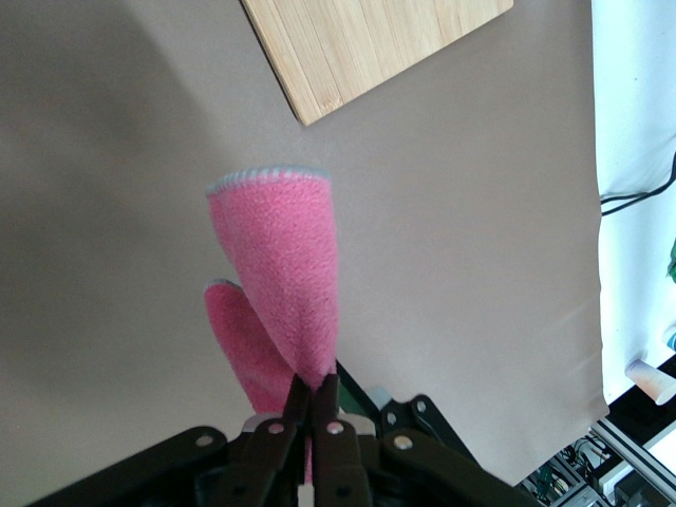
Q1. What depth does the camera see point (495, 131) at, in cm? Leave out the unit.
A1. 47.1

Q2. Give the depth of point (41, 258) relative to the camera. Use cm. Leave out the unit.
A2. 33.2

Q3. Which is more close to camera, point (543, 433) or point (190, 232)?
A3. point (190, 232)

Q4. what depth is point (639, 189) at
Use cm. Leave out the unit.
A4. 64.5

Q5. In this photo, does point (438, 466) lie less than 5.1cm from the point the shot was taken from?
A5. no

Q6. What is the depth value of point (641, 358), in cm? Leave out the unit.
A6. 97.3

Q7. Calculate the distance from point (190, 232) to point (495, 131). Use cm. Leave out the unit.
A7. 35.3

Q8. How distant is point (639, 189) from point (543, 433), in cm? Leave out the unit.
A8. 58.8

